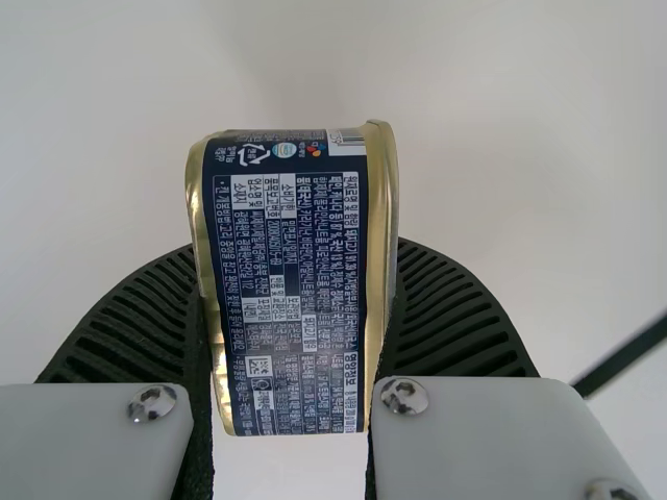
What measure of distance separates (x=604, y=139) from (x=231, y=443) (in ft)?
0.993

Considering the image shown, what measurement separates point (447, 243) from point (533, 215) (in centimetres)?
5.5

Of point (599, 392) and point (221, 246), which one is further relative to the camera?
point (599, 392)

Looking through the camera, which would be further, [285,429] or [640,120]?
[640,120]

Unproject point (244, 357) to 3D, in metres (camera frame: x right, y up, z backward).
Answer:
(-0.023, -0.027, -0.103)

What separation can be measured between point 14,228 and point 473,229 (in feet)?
0.866

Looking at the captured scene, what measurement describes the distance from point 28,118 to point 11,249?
0.243ft

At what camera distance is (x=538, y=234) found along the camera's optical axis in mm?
252

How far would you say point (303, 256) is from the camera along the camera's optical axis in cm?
9.5

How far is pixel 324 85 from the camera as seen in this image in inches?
8.67

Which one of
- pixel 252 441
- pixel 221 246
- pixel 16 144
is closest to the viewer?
pixel 221 246

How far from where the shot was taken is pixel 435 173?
0.778 feet

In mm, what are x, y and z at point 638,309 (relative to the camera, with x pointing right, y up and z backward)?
(204, -41, -272)

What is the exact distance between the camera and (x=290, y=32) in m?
0.213

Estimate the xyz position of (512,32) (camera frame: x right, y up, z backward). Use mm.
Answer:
(97, 119, -222)

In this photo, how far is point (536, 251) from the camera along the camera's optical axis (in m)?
0.255

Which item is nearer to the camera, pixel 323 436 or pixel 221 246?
pixel 221 246

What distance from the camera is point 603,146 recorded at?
24.2 cm

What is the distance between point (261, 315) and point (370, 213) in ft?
0.118

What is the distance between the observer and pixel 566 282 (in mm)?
262

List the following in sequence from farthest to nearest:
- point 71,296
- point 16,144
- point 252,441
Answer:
point 252,441 > point 71,296 > point 16,144

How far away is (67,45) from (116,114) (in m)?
0.039

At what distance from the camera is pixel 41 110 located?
212 millimetres
